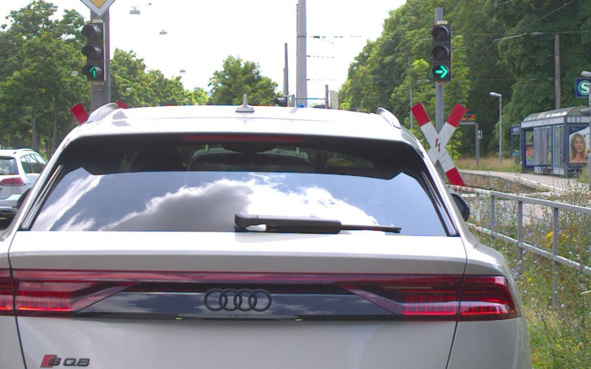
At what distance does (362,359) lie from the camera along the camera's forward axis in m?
4.70

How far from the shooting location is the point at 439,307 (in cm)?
488

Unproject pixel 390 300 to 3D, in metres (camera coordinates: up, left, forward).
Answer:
(-0.35, -0.29, 4.76)

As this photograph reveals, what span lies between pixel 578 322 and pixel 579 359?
65.4 inches

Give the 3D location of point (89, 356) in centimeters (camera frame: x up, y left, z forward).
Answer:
(-51, 61, 470)

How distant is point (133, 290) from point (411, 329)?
0.84 m

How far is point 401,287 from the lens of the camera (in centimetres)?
475

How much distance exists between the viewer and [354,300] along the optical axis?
15.8 ft

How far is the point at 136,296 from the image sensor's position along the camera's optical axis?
15.7ft

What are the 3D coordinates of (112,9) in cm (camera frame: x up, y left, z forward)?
(243, 256, 2221)

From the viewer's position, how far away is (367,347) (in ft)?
15.5

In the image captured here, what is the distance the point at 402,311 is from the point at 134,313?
81 centimetres

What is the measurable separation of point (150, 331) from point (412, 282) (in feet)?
2.62

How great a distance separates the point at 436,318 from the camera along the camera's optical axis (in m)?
4.82

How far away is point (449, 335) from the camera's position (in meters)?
4.75

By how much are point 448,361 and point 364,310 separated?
0.95 feet

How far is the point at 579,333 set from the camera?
940cm

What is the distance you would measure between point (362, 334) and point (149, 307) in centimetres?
64
